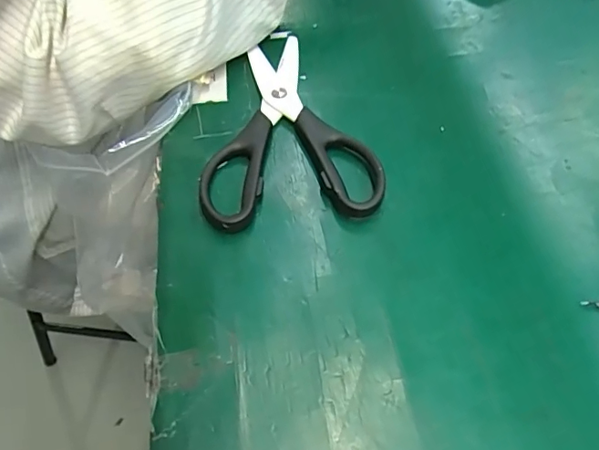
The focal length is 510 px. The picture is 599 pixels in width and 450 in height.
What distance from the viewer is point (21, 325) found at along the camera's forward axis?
1224 mm

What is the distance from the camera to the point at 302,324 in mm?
265

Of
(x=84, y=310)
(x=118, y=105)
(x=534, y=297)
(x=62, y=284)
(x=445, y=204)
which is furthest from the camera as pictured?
(x=62, y=284)

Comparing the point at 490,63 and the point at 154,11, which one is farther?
the point at 490,63

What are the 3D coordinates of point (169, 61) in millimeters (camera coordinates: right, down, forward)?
(-89, -112, 345)

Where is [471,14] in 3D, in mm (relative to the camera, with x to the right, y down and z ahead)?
(146, -178, 429)

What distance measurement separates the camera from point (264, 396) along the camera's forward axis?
0.800 feet

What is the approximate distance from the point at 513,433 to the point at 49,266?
528 millimetres

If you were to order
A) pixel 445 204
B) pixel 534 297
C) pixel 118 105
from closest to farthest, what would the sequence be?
pixel 534 297
pixel 445 204
pixel 118 105

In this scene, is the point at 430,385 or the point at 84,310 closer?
the point at 430,385

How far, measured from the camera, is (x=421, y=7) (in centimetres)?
45.0

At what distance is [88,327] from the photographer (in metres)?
0.933

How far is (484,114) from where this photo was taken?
35.8 centimetres

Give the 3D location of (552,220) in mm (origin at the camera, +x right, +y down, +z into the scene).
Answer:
(151, -3, 305)

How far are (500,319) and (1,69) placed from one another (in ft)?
1.119

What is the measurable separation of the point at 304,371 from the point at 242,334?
0.122ft

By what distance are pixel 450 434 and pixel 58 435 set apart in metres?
1.315

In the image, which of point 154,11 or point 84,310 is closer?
point 154,11

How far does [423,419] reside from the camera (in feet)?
0.786

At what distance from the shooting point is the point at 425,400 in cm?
24.5

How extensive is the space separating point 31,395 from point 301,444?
1.267 metres

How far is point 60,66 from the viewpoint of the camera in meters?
0.331

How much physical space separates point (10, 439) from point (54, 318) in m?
0.548
